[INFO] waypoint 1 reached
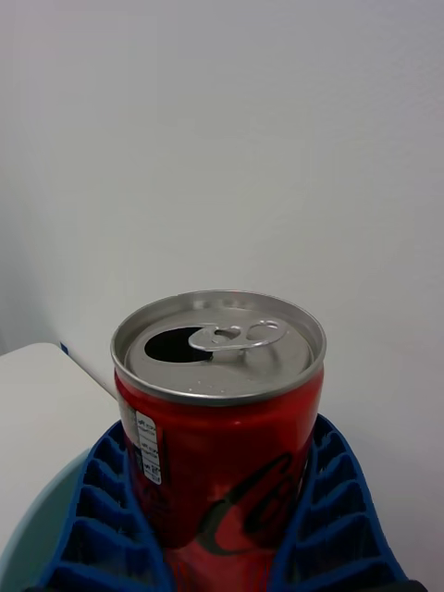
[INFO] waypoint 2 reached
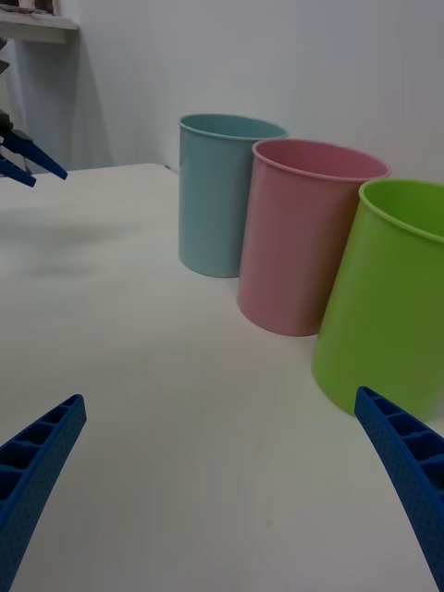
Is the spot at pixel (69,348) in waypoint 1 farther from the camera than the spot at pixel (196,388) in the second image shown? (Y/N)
Y

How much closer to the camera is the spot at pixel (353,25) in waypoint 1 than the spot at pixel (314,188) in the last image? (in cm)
19.0 cm

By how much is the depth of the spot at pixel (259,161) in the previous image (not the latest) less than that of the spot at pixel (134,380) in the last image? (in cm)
15.8 cm

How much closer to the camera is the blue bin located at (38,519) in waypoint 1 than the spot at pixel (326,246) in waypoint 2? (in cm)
24.2 cm

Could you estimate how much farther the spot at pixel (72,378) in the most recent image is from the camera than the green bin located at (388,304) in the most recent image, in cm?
8.2 cm

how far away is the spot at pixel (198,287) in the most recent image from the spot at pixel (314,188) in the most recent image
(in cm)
25.5 cm

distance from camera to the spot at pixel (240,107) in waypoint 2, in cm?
73.0 cm

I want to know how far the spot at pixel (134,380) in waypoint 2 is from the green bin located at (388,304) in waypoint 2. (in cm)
27.6 cm

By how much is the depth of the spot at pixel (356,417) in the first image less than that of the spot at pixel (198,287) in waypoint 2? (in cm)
30.5 cm

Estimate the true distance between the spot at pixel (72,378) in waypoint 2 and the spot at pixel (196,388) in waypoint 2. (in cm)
13.9 cm

